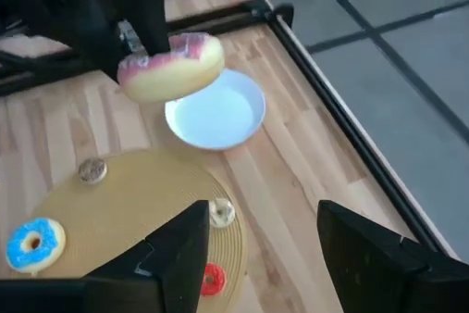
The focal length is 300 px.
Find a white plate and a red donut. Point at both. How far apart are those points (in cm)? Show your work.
White plate: pixel (215, 118), depth ≈ 59.8 cm
Red donut: pixel (215, 276), depth ≈ 44.1 cm
Difference across the image ≈ 25.4 cm
Depth difference = 59.8 − 44.1 = 15.7 cm
Straight-line distance = √(difference across the image² + depth difference²) = √(25.4² + 15.7²) = 29.9 cm
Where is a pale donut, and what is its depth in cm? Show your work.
Location: (159, 78)
Edges: (124, 90), (221, 46)
Size in the image = √((221 − 124)² + (90 − 46)²) = 107 px
Physical size ≈ 7.6 cm
Distance = focal length × physical size ÷ size in the image = 300 × 7.6 ÷ 107 = 21.3 cm
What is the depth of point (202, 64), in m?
0.204
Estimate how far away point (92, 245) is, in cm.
47.8
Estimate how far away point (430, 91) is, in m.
1.777
